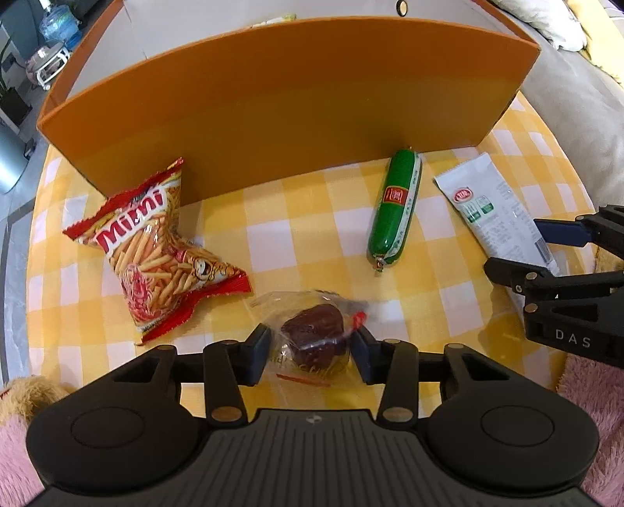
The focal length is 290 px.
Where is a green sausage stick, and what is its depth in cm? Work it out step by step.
Position in the image: (393, 217)
Endpoints: (378, 206), (412, 215)
Size in the image = √((412 − 378)² + (215 − 206)²) = 35 px
Physical size ≈ 2.2 cm
Distance = focal length × physical size ÷ size in the image = 290 × 2.2 ÷ 35 = 18.2 cm
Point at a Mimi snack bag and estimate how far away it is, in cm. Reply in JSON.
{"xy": [165, 273], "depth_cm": 13.2}
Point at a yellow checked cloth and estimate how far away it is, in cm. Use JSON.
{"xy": [297, 233], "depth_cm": 18.5}
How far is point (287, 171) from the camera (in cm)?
19.1
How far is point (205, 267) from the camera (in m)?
0.149
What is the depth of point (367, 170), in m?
0.201
